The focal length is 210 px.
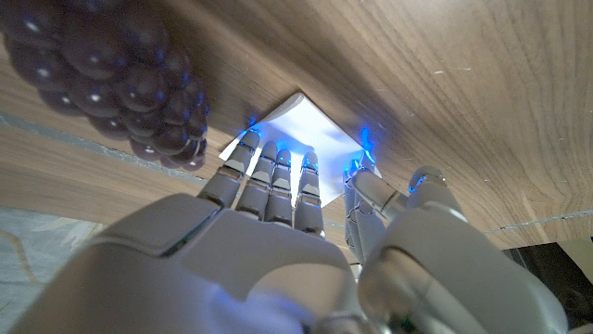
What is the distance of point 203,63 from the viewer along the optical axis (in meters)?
0.131

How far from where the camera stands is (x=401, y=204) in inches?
5.01

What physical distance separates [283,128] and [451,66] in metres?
0.119

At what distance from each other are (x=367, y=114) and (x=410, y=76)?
1.48 inches

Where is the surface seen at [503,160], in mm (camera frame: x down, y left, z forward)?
(-14, -213, 217)

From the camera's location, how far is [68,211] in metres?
0.317

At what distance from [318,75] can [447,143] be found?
0.471ft

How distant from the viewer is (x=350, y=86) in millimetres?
146

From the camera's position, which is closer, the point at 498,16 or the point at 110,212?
the point at 498,16

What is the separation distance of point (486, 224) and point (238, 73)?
0.466 m

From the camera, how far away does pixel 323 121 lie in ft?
0.531

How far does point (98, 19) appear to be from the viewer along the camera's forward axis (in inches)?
2.94

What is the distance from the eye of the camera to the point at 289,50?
12.5 cm

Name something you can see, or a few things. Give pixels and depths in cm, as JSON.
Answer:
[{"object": "paper", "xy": [310, 125], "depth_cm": 16.3}]

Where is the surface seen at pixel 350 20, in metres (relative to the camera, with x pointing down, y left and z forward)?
(-0.077, -0.028, 0.113)

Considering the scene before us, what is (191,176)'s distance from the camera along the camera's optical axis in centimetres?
24.0

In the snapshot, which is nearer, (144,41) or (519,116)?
(144,41)
